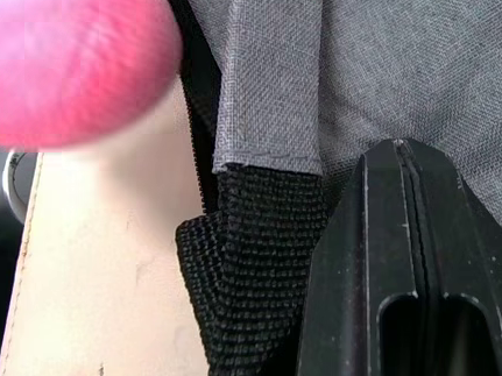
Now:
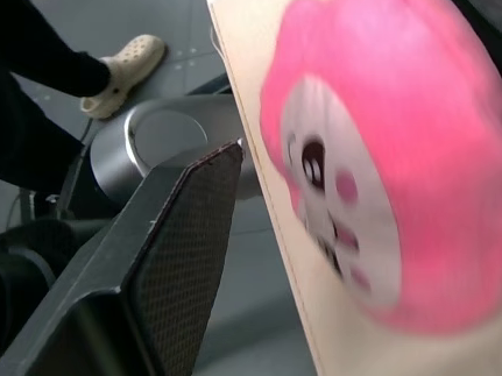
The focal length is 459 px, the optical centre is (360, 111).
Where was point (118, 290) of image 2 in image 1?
on the gripper
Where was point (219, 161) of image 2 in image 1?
on the gripper
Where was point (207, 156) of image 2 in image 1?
on the gripper
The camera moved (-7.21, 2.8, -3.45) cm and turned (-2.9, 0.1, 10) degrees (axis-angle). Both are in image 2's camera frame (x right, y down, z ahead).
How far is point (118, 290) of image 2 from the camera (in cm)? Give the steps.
In image 1: it moves with the camera, so can't triangulate
Depth by eye ≈ 5.6 cm
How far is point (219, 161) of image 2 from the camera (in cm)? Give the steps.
In image 1: it moves with the camera, so can't triangulate
Depth by eye ≈ 9.2 cm
